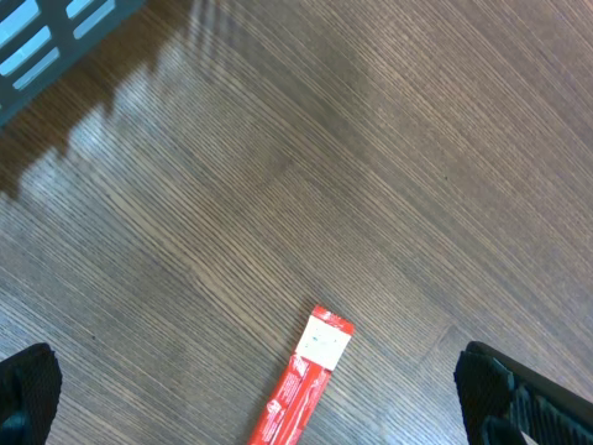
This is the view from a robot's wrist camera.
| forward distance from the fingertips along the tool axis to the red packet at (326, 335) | 12.7 cm |
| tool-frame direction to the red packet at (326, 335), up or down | down |
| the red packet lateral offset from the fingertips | 4.3 cm right |
